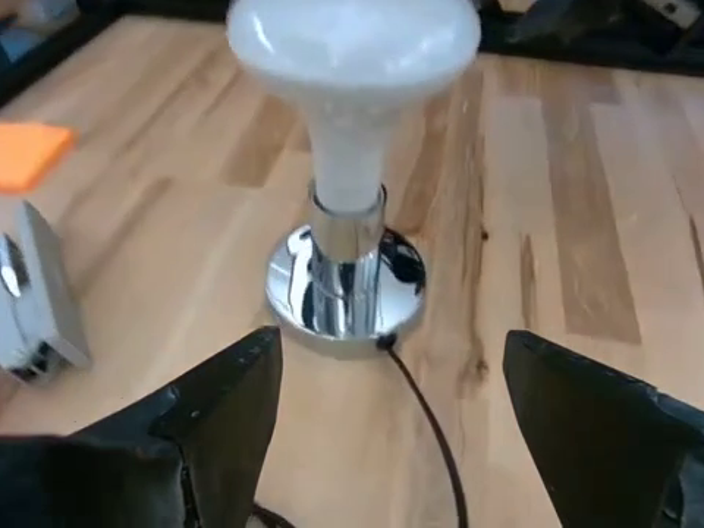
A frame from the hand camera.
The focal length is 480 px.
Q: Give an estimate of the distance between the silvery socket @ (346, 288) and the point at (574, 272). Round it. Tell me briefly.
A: Close to 15 centimeters.
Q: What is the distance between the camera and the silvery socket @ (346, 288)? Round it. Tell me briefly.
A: It's roughly 26 centimeters from the lens.
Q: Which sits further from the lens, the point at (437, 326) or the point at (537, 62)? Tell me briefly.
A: It's the point at (537, 62).
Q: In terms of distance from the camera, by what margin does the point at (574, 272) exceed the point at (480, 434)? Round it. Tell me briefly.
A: The gap is 7 centimeters.
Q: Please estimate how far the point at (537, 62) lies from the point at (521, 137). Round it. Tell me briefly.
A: It comes to 15 centimeters.
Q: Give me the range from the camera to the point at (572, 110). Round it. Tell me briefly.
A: It's 44 centimeters away.
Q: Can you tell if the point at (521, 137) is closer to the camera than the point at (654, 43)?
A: nope
